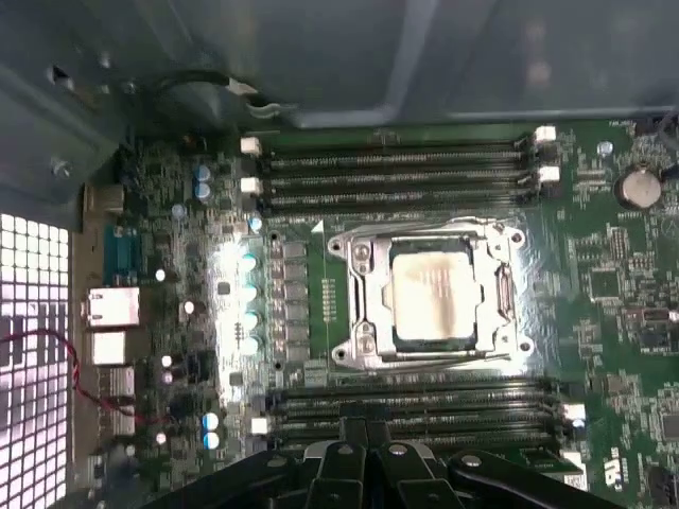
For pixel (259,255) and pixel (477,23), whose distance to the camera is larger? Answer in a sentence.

Ranking pixel (259,255) and pixel (477,23) by depth, the farther comes out as pixel (259,255).

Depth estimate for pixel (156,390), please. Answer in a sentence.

From the viewpoint of this photo, pixel (156,390) is 21.3 cm away.

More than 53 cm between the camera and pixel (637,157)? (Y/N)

N

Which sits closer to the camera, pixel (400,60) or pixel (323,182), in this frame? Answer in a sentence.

Between pixel (323,182) and pixel (400,60), the nearer to the camera turns out to be pixel (400,60).

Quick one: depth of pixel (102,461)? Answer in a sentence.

The range from the camera to pixel (102,461) is 18.9 cm.

